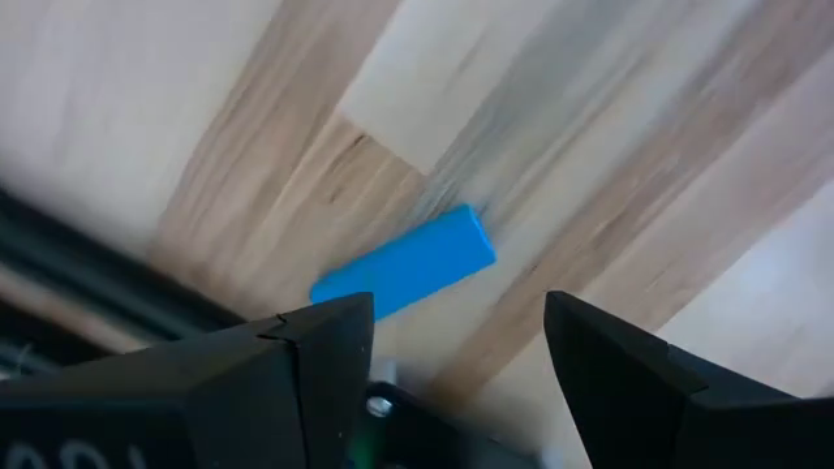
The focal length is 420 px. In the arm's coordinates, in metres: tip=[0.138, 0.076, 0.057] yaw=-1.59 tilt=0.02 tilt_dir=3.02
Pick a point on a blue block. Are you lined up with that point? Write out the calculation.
Blue block: at (405, 266)
Going straight down, the gripper lands at: (447, 229)
Gap right in the image ≈ -0.017 m
Gap up in the image ≈ -0.016 m
Image right, in the arm's axes = (cos(yaw), sin(yaw)) = (cos(-1.59), sin(-1.59)) = (-0.019, -1.000)
Image up, in the arm's axes = (-sin(yaw), cos(yaw)) = (1.000, -0.019)
Move = gap right · image right + gap up · image up = -0.017 · (-0.019, -1.000) + (-0.016) · (1.000, -0.019) = (-0.016, 0.017) m
New position = tip + move = (0.138, 0.076) + (-0.016, 0.017) = (0.122, 0.093) m
Distance to move = √((-0.016)² + 0.017²) = 0.023 m
Lined up (within 0.02 m)? 0.023 ≥ 0.02, so no
